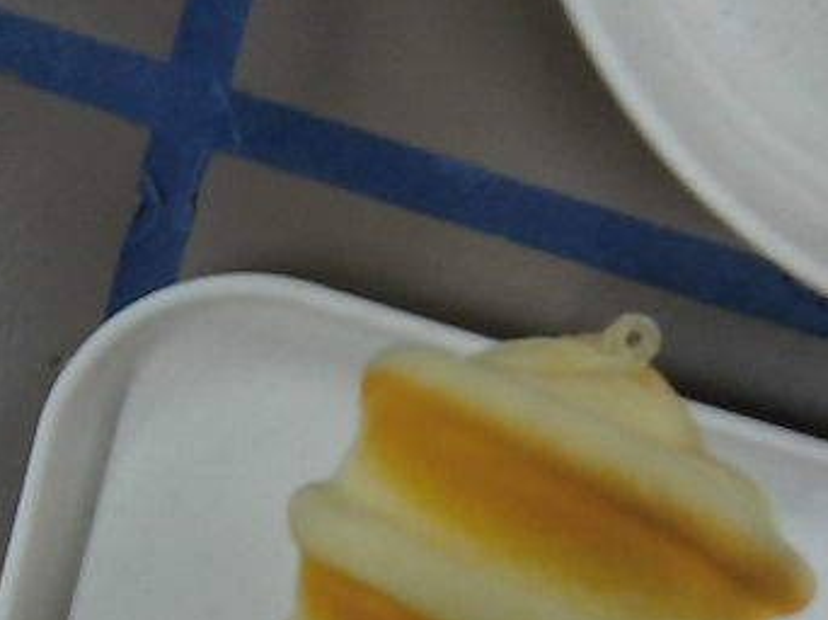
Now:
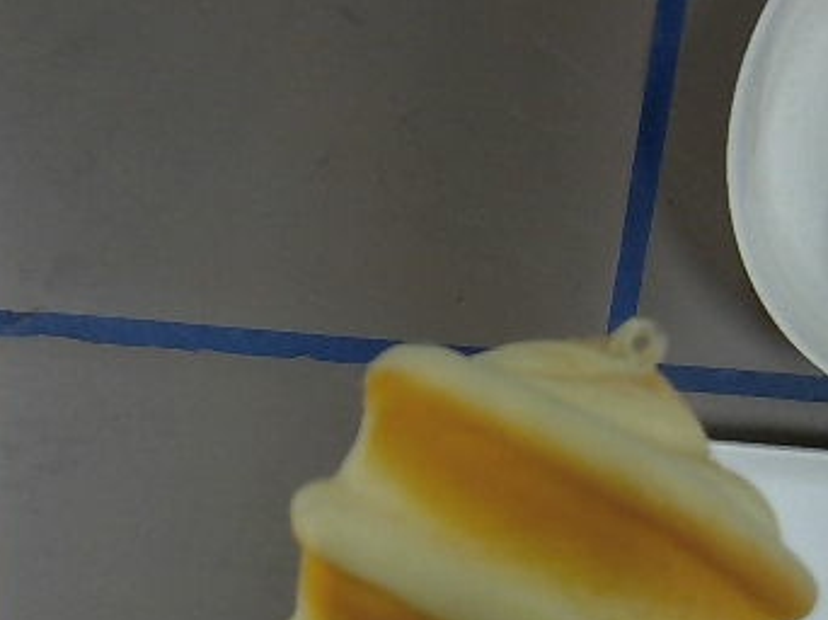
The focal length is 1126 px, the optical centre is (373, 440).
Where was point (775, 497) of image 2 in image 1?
hidden
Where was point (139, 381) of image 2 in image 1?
out of view
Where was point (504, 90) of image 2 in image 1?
out of view
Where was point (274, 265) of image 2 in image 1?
out of view
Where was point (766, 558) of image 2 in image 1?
moved
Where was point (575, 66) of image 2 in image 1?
out of view
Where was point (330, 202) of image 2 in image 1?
out of view
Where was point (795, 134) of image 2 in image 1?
out of view
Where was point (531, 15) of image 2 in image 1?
out of view
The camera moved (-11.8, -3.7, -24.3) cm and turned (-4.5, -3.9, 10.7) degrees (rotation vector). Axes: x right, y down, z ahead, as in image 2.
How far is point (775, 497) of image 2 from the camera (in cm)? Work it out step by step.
In image 1: hidden, so can't triangulate
Depth by eye ≈ 44.0 cm
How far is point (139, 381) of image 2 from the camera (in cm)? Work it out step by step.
In image 1: out of view, so can't triangulate
Depth by eye ≈ 41.4 cm
